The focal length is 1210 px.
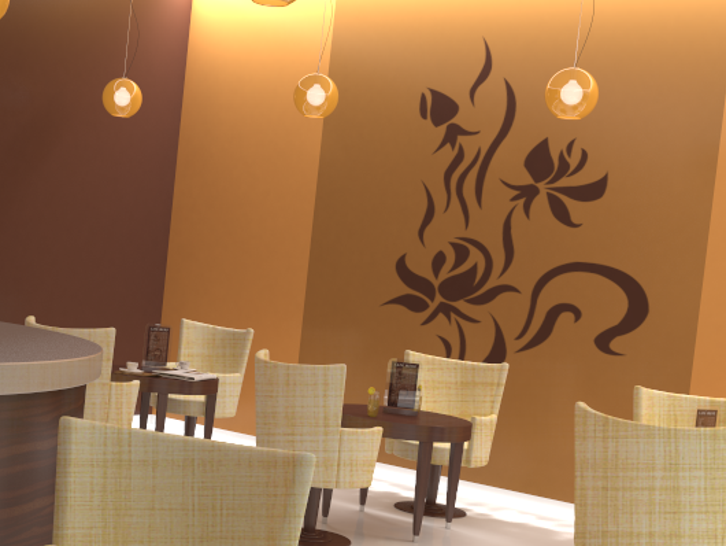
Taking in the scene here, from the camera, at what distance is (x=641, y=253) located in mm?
8190

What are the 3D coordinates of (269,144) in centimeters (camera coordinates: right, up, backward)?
(-77, 104, -995)

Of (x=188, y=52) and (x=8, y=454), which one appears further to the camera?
(x=188, y=52)

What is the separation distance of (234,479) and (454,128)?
6.06m

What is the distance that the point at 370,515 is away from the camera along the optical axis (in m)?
7.61

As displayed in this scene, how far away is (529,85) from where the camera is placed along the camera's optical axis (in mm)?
8711

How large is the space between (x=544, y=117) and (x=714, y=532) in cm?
401

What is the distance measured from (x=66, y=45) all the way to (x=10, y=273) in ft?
5.96

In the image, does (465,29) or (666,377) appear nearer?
(666,377)

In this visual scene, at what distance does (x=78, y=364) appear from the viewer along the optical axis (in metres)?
4.11

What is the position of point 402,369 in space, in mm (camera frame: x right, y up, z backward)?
(234, -585, -7364)

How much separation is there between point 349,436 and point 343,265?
321 cm

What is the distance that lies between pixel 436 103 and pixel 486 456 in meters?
2.72

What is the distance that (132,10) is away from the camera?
9.90 meters

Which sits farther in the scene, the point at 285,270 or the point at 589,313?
the point at 285,270

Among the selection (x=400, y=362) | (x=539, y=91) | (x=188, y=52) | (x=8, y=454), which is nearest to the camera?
(x=8, y=454)

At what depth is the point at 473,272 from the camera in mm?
8856

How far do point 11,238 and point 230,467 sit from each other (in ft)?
20.2

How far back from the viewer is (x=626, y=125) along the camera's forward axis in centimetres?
830

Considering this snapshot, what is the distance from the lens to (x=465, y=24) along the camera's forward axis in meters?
9.03

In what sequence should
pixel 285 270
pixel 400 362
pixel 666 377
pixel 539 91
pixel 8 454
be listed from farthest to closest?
pixel 285 270 > pixel 539 91 > pixel 666 377 > pixel 400 362 > pixel 8 454

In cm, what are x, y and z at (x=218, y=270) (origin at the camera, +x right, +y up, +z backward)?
(-122, 2, -1017)

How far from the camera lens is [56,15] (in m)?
9.19
